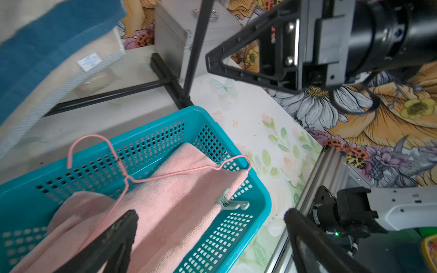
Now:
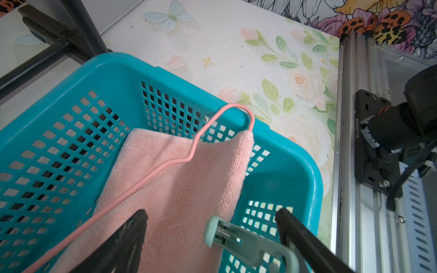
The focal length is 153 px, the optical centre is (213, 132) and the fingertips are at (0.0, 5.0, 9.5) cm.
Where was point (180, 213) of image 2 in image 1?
[197, 196]
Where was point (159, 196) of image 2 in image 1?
[189, 182]
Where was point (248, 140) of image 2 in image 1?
[244, 175]
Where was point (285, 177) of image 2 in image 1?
[255, 203]
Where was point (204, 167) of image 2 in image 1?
[216, 179]
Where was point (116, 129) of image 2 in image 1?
[175, 136]
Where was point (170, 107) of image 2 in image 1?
[212, 142]
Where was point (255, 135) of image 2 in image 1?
[248, 174]
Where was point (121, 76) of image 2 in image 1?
[197, 117]
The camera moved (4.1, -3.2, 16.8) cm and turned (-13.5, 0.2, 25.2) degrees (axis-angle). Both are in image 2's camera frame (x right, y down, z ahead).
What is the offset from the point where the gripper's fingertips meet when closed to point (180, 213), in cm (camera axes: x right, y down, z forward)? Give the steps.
Same point in image 1: (197, 196)
Lens distortion: small
With the camera's turn undone = (197, 196) rotated by (13.5, -0.2, -25.2) degrees = (217, 159)
Parallax in y = 159 − 213 = -54 px
Pixels from centre = 159 − 132 = 27 px
Depth = (focal length × move down − pixels from centre × move ahead) ÷ parallax = (153 × (-3.2) − 27 × 16.8) ÷ (-54) = (-489.6 − 453.6) ÷ (-54) = -943.2 ÷ (-54) = 17.5 cm
Right of the camera ≈ -3.8 cm
Down from the camera ≈ 8.7 cm
Offset = (right, down, depth) − fingertips = (-3.8, 8.7, 17.5) − (0.0, 5.0, 9.5) = (-3.8, 3.7, 8.0) cm
Between the fingers? no
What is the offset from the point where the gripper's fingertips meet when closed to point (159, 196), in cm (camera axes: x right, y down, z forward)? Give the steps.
Same point in image 1: (189, 182)
Lens distortion: small, but non-square pixels can throw off triangulation
Depth by eye ≈ 18.0 cm
Right of the camera ≈ -6.3 cm
Down from the camera ≈ 7.1 cm
Offset = (right, down, depth) − fingertips = (-6.3, 7.1, 18.0) − (0.0, 5.0, 9.5) = (-6.3, 2.1, 8.5) cm
Between the fingers? no
